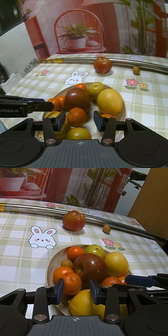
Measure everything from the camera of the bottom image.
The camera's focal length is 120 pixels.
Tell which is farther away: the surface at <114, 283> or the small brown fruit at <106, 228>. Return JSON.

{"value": "small brown fruit at <106, 228>"}

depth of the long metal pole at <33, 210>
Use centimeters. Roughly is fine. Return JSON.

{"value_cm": 36}

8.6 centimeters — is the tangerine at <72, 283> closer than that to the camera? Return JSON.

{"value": false}

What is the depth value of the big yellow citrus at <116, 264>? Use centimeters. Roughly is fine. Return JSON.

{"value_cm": 25}

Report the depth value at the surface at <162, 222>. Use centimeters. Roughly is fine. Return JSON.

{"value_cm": 61}

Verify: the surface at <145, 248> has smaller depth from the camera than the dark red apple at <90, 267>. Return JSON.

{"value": false}

